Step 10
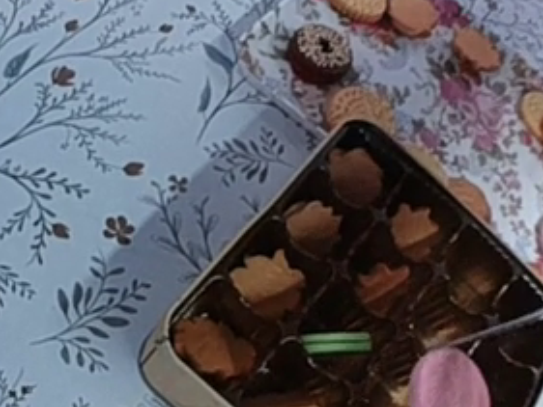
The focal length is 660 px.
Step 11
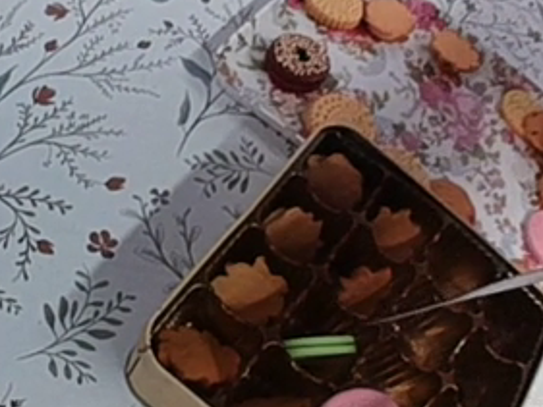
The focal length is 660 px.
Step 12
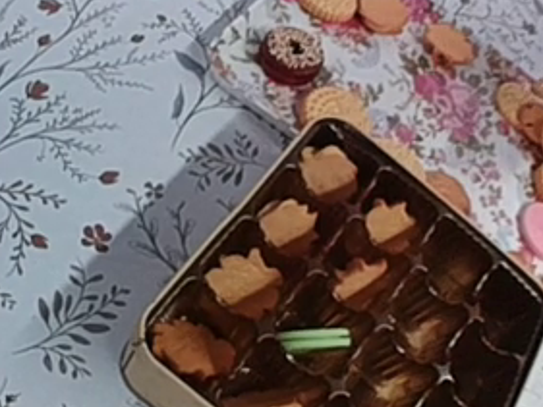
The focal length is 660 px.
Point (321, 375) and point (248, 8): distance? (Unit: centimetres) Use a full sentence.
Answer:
The vector from point (321, 375) to point (248, 8) has a length of 26.0 cm.
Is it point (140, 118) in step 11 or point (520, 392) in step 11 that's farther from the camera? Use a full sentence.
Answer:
Between point (140, 118) in step 11 and point (520, 392) in step 11, the more distant from the lens is point (140, 118) in step 11.
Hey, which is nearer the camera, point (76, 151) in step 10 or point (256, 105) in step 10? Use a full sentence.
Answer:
Between point (76, 151) in step 10 and point (256, 105) in step 10, the one more in the foreground is point (76, 151) in step 10.
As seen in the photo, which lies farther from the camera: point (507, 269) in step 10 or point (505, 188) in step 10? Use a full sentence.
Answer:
As for point (507, 269) in step 10 and point (505, 188) in step 10, the farther away is point (505, 188) in step 10.
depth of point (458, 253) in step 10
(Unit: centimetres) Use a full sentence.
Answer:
The depth at point (458, 253) in step 10 is 37.1 cm.
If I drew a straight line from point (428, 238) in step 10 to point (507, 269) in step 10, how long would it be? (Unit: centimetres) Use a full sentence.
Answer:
Measured in 3D, the distance from point (428, 238) in step 10 to point (507, 269) in step 10 is 5.1 cm.
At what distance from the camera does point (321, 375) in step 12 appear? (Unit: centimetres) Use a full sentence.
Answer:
The distance from the camera to point (321, 375) in step 12 is 30.4 cm.
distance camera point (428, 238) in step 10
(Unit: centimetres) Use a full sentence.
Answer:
Measured from the camera, point (428, 238) in step 10 is 36.9 cm away.
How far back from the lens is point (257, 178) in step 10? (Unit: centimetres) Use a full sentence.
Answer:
The depth of point (257, 178) in step 10 is 39.1 cm.
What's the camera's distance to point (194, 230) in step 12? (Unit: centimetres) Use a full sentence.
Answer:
The range from the camera to point (194, 230) in step 12 is 36.9 cm.
